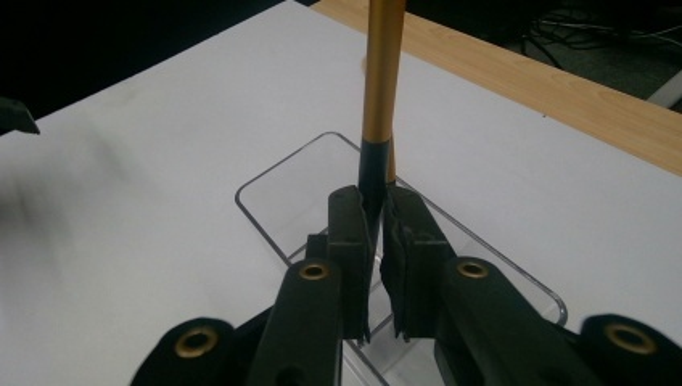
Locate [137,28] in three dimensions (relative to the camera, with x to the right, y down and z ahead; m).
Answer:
(-0.298, -0.242, 0.510)

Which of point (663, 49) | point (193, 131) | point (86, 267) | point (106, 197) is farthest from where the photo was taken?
point (663, 49)

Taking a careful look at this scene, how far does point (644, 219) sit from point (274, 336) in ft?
0.92

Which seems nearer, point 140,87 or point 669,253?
point 669,253

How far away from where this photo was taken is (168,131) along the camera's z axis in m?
0.36

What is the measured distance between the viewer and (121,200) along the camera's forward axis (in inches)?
12.24

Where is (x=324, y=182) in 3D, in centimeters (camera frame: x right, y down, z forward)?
(-0.9, -0.6, 18.8)

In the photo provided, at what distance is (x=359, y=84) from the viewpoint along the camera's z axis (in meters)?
0.37

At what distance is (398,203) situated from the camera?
0.10m

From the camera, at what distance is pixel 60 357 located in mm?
231

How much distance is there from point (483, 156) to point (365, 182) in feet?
0.69

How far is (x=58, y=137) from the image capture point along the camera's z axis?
0.38 metres

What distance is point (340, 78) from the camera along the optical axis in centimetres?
38.1

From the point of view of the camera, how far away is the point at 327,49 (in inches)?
16.54

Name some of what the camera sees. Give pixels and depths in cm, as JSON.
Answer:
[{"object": "orange-handled brush", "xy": [378, 97], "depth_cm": 8.8}]

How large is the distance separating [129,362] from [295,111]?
250 millimetres

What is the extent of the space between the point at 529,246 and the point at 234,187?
0.23 m

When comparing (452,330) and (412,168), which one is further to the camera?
(412,168)
